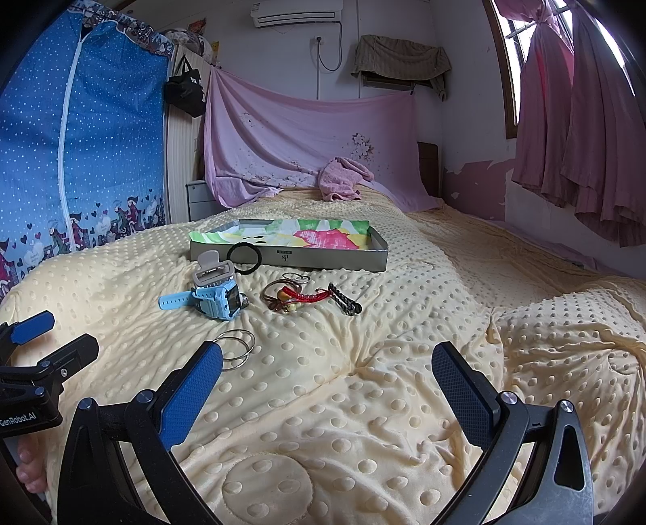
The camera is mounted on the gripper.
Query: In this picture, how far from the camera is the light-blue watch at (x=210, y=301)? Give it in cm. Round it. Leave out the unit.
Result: 26
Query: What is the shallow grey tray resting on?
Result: The cream bed cover
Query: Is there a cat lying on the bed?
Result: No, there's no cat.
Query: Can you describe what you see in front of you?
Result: A bed with a bumpy cream cover holds a shallow grey tray, a light-blue watch and some bracelet-like loops, with pink curtains by a window and an air conditioner on the wall behind.
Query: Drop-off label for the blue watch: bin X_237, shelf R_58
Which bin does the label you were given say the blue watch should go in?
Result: The blue watch should go in bin X_237.
